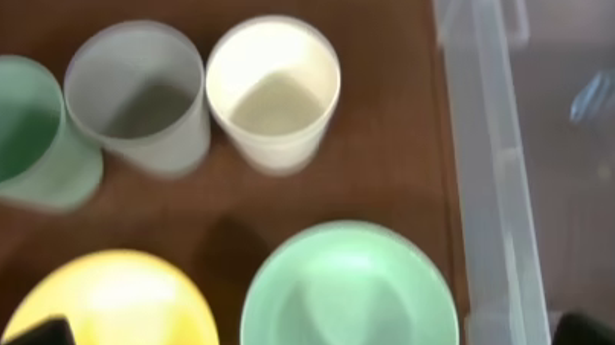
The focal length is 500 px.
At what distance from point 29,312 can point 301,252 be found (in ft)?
0.514

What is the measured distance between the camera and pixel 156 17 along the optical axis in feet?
1.294

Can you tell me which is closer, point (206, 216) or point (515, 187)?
point (515, 187)

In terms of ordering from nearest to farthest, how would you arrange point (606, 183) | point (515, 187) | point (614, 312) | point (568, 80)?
point (515, 187) → point (614, 312) → point (606, 183) → point (568, 80)

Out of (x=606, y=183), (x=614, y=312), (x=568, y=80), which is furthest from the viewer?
(x=568, y=80)

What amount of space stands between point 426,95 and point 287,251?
166mm

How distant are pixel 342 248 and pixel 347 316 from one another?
0.045 m

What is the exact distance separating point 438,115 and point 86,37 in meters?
0.279

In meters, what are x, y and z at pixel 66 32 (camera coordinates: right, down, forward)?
(-0.189, -0.109, 0.390)

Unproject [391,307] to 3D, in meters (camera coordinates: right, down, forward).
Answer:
(0.054, 0.087, 0.320)

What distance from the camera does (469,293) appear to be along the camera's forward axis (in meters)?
0.319

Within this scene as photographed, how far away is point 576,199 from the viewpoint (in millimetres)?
341

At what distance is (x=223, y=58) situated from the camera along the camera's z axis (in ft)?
0.957

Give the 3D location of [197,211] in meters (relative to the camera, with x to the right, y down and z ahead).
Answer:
(-0.075, 0.027, 0.343)

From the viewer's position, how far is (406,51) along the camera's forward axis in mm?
383

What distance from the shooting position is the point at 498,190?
0.213m

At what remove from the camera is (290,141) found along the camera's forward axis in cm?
27.0

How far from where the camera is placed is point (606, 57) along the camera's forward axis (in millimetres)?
375

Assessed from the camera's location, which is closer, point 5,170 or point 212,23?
point 5,170

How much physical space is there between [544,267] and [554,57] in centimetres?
16.4

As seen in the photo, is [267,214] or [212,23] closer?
[267,214]

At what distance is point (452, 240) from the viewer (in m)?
0.336

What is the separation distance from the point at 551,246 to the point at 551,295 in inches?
1.29
